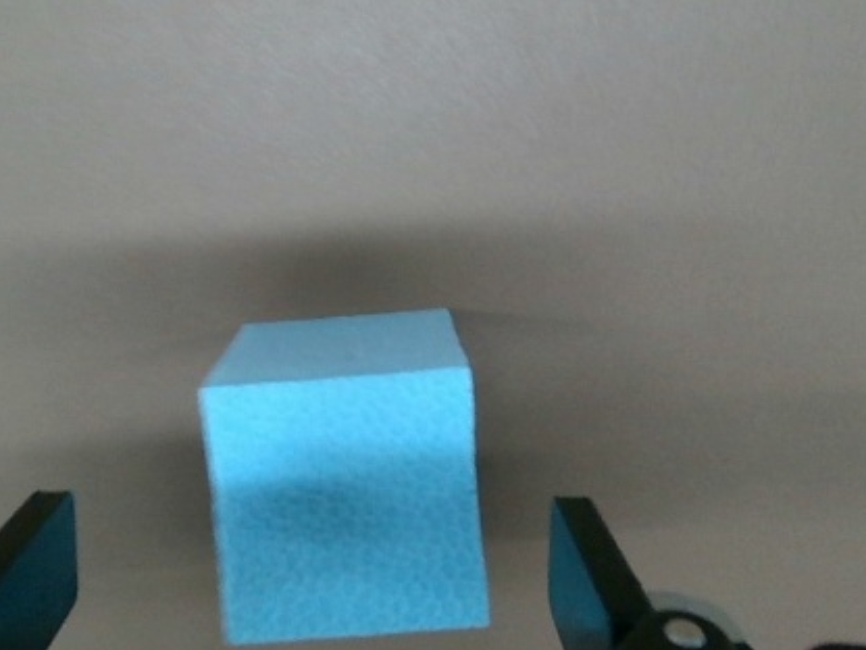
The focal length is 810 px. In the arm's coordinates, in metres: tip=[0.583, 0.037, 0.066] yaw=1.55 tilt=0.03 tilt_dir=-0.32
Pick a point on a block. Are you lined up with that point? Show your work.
Block: at (344, 501)
Where the gripper would land: (316, 512)
Gap right in the image: about 0.006 m
Gap up in the image: about 0.002 m
Image right, in the arm's axes = (cos(yaw), sin(yaw)) = (cos(1.55), sin(1.55)) = (0.021, 1.000)
Image up, in the arm's axes = (-sin(yaw), cos(yaw)) = (-1.000, 0.021)
Move = gap right * image right + gap up * image up = 0.006 * (0.021, 1.000) + 0.002 * (-1.000, 0.021) = (-0.002, 0.006) m
Target = tip + move = (0.583, 0.037) + (-0.002, 0.006) = (0.581, 0.043) m
Distance to move = sqrt((-0.002)^2 + 0.006^2) = 0.006 m
Lined up (within 0.02 m)? 0.006 < 0.02, so yes
